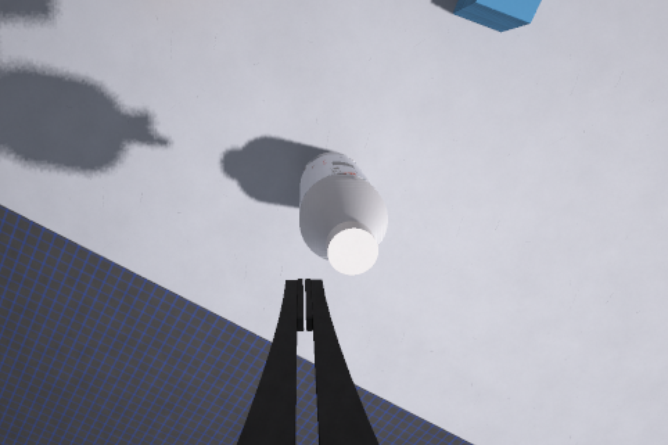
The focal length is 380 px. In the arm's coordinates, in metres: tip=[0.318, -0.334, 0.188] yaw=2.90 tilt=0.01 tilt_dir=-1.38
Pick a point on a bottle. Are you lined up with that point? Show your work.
Bottle: pixel (341, 208)
Spot straight below the gripper: (303, 207)
Error right in the picture ≈ 0.025 m
Error up in the picture ≈ 0.005 m
Picture right, in the arm's axes = (cos(yaw), sin(yaw)) = (cos(2.90), sin(2.90)) = (-0.971, 0.239)
Picture up, in the arm's axes = (-sin(yaw), cos(yaw)) = (-0.239, -0.971)
Move = error right × picture right + error up × picture up = 0.025 × (-0.971, 0.239) + 0.005 × (-0.239, -0.971) = (-0.025, 0.001) m
New position = tip + move = (0.318, -0.334) + (-0.025, 0.001) = (0.293, -0.333) m
Length of the move = √((-0.025)² + 0.001²) = 0.025 m
Lined up (within 0.02 m)? 0.025 ≥ 0.02, so no
